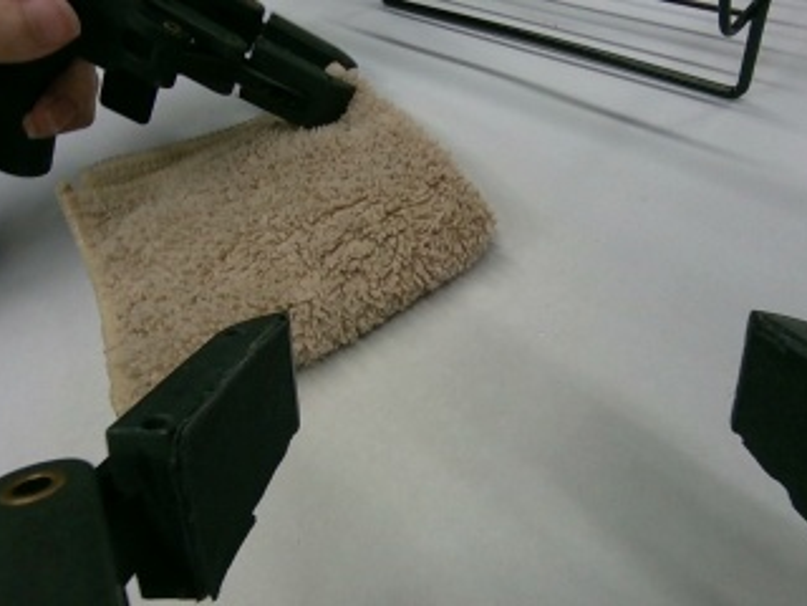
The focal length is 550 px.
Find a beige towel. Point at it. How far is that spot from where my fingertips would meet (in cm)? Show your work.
Where the fingertips would meet: at (508, 344), depth ≈ 11.2 cm
Beige towel: at (268, 218), depth ≈ 19.4 cm
Forward = object depth − fingertip depth = 19.4 − 11.2 = 8.2 cm
Right of the fingertips ≈ -7.9 cm
Down from the fingertips ≈ -3.9 cm
Total distance = √(forward² + right² + down²) = √(8.2² + (-7.9)² + (-3.9)²) = 12.0 cm
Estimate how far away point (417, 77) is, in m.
0.250
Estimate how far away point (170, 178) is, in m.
0.223
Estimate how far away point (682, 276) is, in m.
0.163
